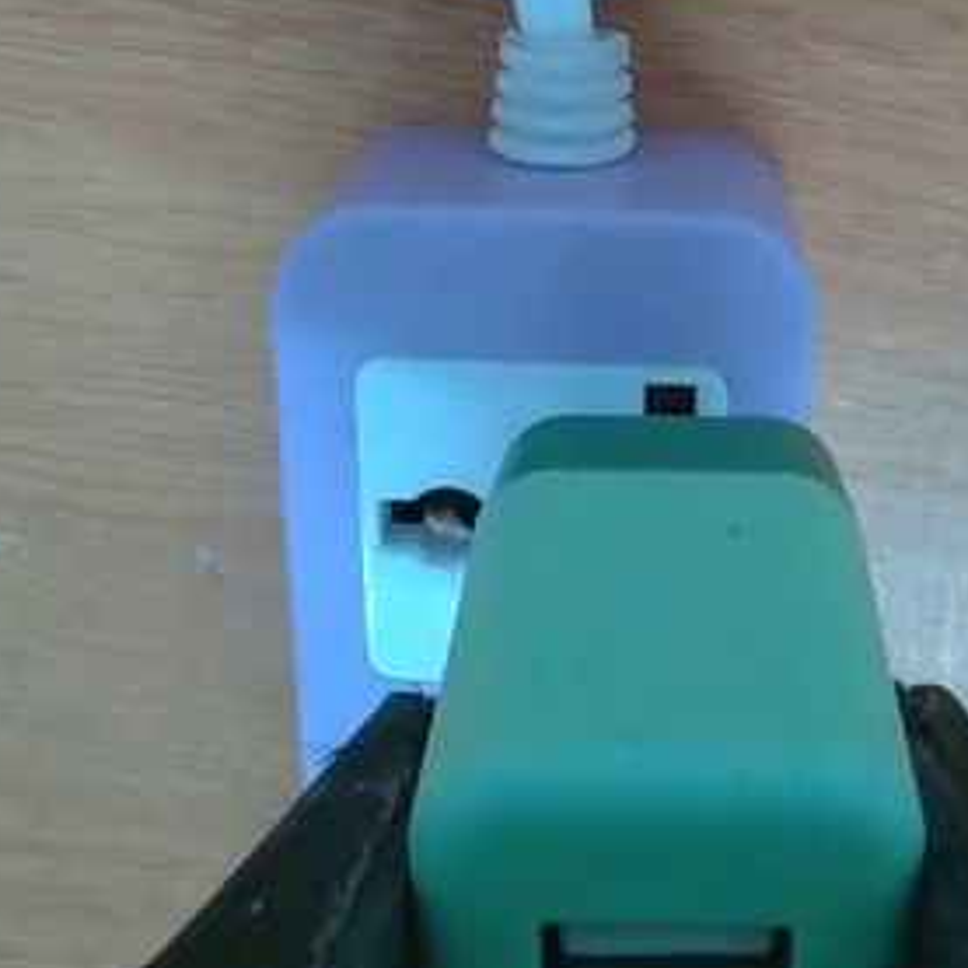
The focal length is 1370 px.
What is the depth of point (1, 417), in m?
0.16
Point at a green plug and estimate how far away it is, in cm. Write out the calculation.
Location: (665, 836)
Opposite edges: (424, 774), (910, 774)
Size in the image = 910 - 424 = 486 px
Real size ≈ 2.5 cm
Distance from the camera = focal length · real size / size in the image = 1370 · 2.5 / 486 = 7.0 cm
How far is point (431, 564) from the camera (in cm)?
12.9
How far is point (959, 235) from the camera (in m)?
0.15
